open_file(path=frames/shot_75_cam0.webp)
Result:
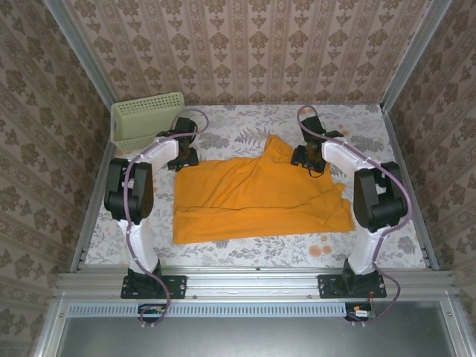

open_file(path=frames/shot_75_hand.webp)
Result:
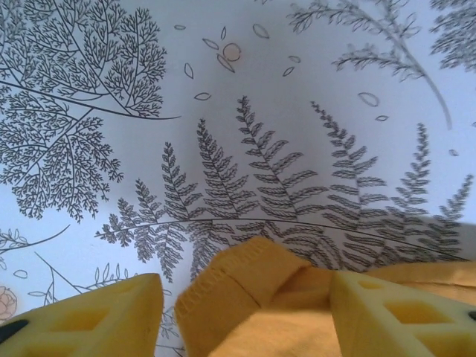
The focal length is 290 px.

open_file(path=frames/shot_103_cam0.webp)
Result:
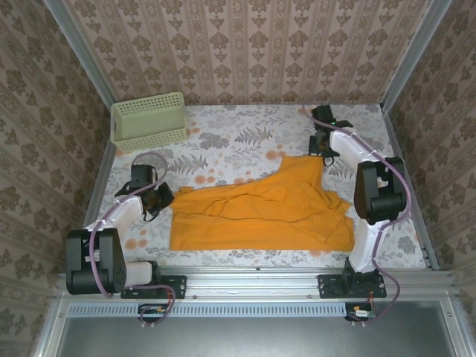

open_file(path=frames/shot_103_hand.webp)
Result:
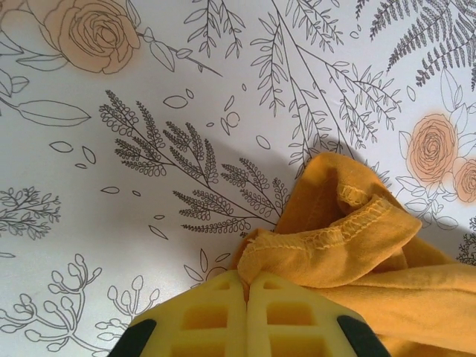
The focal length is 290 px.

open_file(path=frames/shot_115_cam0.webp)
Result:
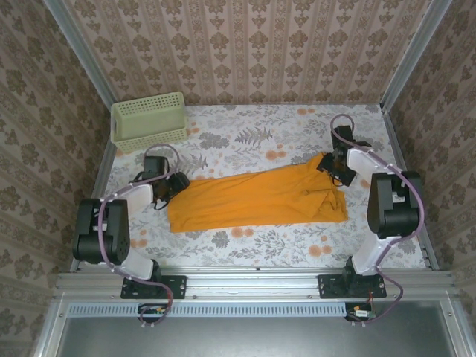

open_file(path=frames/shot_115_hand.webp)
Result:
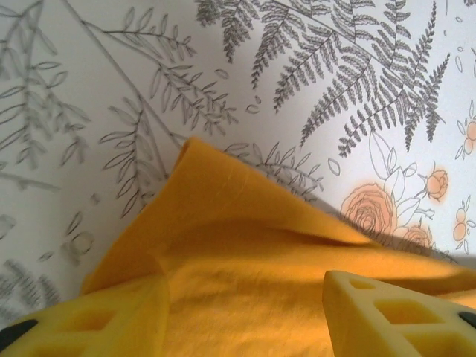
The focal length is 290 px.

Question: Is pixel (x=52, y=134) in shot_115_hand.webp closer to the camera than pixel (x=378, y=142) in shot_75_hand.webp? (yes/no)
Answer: yes

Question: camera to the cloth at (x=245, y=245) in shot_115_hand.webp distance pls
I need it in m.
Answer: 0.103 meters

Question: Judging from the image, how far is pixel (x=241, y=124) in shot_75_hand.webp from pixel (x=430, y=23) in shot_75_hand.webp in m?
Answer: 0.083 meters

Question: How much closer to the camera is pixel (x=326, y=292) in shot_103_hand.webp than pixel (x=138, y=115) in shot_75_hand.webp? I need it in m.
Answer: 0.025 meters

